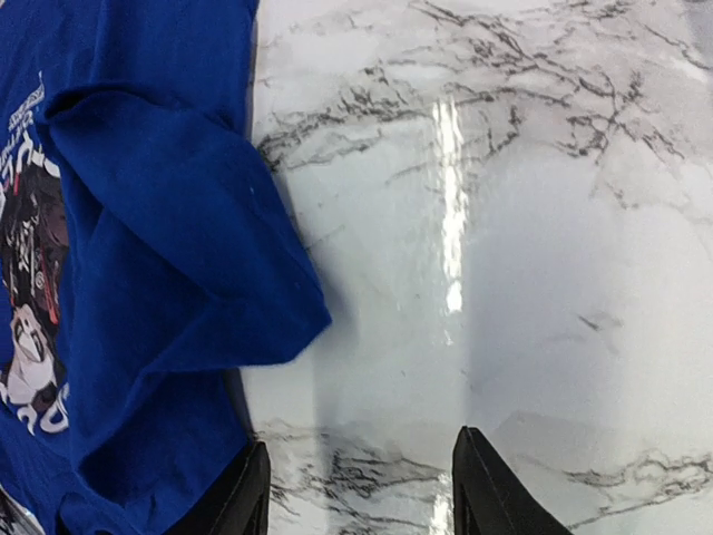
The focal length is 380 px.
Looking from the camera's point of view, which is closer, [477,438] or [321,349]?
[477,438]

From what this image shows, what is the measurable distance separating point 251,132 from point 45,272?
6.71 inches

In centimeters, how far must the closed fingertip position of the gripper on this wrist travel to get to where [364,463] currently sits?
2.9

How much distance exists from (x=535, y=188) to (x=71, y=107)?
0.562 ft

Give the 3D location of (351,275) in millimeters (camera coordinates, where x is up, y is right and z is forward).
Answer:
(-3, 1, 118)

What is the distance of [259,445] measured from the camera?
0.089m

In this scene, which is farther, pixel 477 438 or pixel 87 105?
pixel 87 105

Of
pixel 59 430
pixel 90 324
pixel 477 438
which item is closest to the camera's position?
pixel 477 438

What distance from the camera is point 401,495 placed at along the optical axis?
11.4cm

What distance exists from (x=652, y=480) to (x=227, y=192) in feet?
0.537

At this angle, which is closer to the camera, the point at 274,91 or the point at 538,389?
the point at 538,389

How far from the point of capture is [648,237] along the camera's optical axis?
0.086 m

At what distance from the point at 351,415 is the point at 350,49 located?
12.1 cm

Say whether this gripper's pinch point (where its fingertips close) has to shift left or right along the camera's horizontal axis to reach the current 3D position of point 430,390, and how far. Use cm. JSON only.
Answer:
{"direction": "right", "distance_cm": 2.4}

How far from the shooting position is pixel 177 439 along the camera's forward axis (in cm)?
12.1

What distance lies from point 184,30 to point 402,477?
19.8 centimetres

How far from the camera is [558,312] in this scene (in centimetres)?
9.6

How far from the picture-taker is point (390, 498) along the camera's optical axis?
11.5 cm

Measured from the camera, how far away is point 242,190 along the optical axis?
0.359 ft

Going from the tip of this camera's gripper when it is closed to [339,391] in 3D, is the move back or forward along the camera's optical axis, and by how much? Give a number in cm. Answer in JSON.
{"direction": "forward", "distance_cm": 2.7}

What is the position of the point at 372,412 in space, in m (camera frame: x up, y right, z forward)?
(-0.047, 0.008, 0.117)

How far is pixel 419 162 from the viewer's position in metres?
0.109

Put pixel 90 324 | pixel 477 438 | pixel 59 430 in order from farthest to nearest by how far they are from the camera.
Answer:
pixel 59 430 > pixel 90 324 > pixel 477 438

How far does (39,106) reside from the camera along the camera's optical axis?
196mm

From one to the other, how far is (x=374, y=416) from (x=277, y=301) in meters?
0.048

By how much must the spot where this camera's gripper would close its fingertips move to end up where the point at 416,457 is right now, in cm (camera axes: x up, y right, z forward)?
(-1.0, 2.1, 1.8)

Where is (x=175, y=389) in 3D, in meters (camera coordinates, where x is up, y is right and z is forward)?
(-0.043, -0.060, 0.120)
